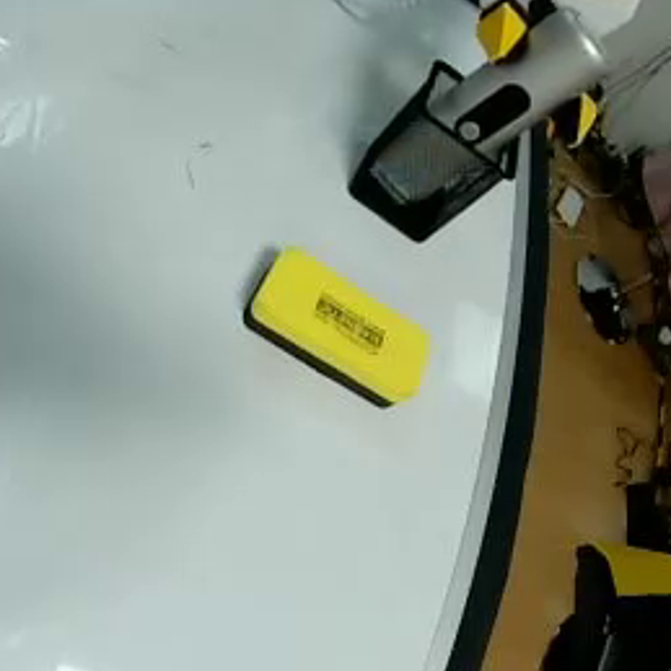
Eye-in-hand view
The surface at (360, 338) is 0.9 inches above the tabletop.
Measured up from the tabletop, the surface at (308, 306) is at 0.9 inches.
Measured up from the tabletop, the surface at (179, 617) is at 0.0 inches.
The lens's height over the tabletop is 10.9 inches.
